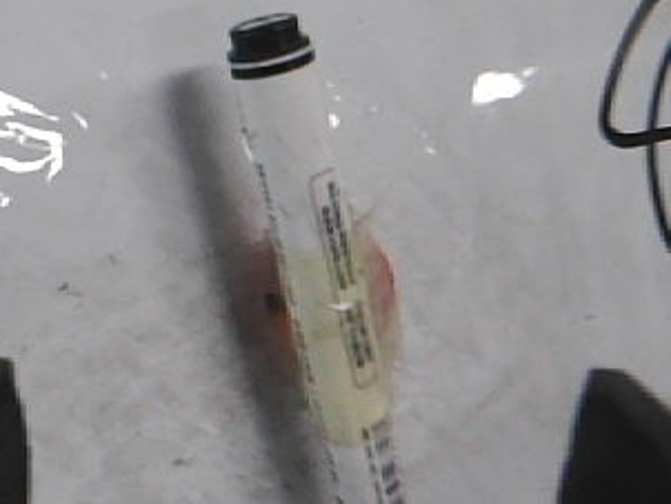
- Find a black end cap. Give the pixel, then the depth in inches.
- (272, 45), 7.6 inches
- How far into the scene is the spot at pixel (641, 167), counting from the camera?
- Looks like 11.5 inches.
